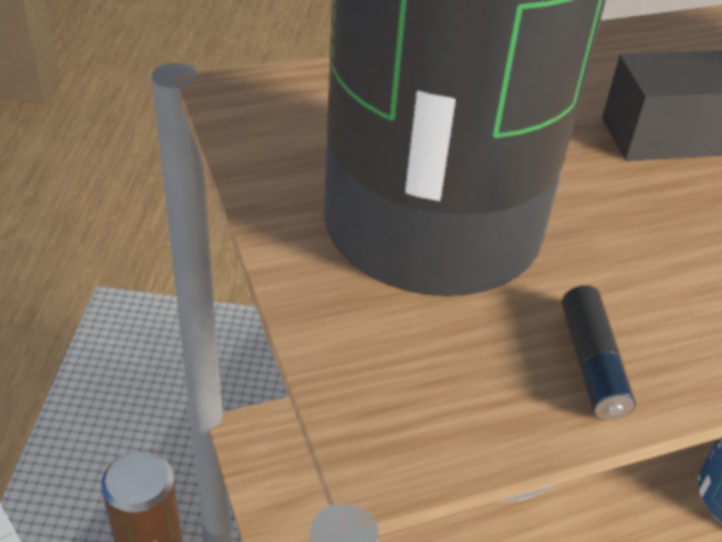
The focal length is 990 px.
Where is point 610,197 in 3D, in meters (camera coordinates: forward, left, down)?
(0.407, -0.104, -0.031)

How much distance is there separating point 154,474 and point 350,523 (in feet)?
1.58

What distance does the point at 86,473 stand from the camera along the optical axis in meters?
0.90

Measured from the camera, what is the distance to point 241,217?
15.15 inches

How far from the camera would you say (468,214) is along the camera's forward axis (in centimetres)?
33.3

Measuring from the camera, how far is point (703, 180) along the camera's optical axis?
1.374 ft

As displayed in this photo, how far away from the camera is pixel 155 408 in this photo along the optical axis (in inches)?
37.45

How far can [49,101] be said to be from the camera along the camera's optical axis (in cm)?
248.5

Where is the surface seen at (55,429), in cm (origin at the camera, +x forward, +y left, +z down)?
(92.8, 28.5, 14.8)

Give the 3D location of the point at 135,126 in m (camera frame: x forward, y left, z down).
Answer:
(2.434, 0.548, -0.351)

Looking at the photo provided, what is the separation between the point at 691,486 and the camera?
60.8cm

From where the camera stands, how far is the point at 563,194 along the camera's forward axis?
407mm

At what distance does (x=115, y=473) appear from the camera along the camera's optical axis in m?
0.74
